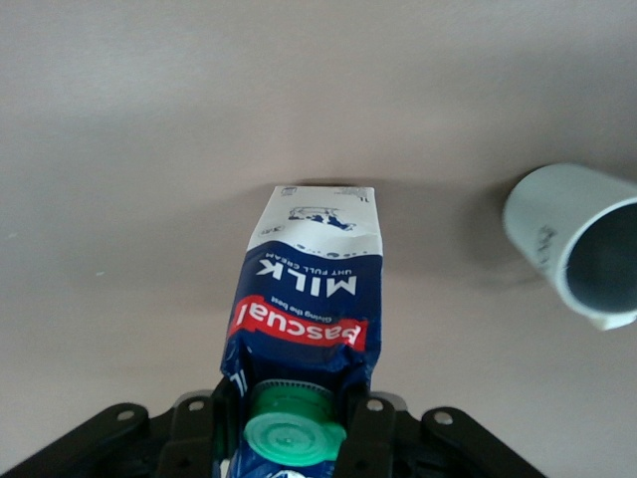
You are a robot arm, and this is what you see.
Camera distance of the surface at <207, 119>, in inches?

Its depth is about 11.6 inches.

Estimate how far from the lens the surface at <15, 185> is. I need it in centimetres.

Roughly 32.4 centimetres.

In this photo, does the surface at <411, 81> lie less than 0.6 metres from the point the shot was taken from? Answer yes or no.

Yes.

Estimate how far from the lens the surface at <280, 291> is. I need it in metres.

That's 0.148 metres.

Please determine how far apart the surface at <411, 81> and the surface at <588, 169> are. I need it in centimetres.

Approximately 14.3 centimetres.

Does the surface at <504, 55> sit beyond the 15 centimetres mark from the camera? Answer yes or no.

Yes.

